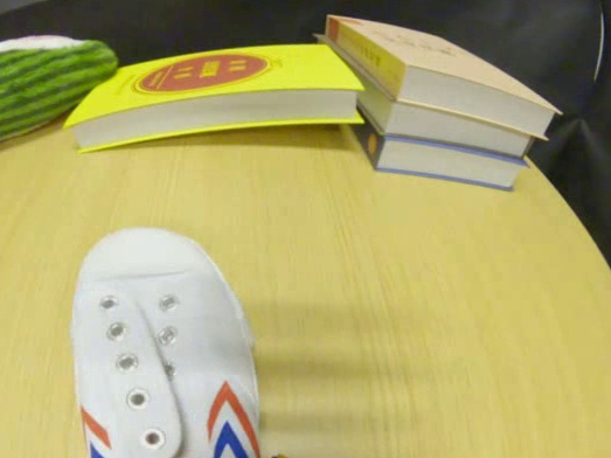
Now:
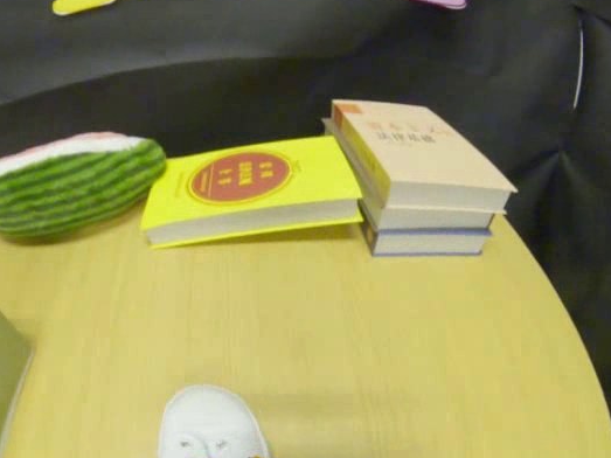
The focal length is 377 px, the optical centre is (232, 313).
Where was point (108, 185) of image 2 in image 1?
[34, 82]
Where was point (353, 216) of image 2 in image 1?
[349, 116]
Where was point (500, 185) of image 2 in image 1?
[539, 101]
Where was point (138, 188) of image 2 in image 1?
[74, 89]
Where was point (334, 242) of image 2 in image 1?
[322, 151]
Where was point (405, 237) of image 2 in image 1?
[421, 149]
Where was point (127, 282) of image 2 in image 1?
[36, 191]
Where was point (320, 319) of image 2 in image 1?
[298, 237]
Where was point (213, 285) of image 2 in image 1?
[144, 191]
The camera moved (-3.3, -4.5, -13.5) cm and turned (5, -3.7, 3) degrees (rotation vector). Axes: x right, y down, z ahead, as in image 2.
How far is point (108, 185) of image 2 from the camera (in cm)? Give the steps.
In image 1: (34, 82)
Lens distortion: too large to triangulate
Estimated depth ≈ 43.9 cm
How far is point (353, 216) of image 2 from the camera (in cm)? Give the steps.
In image 1: (349, 116)
Lens distortion: too large to triangulate
Estimated depth ≈ 41.3 cm
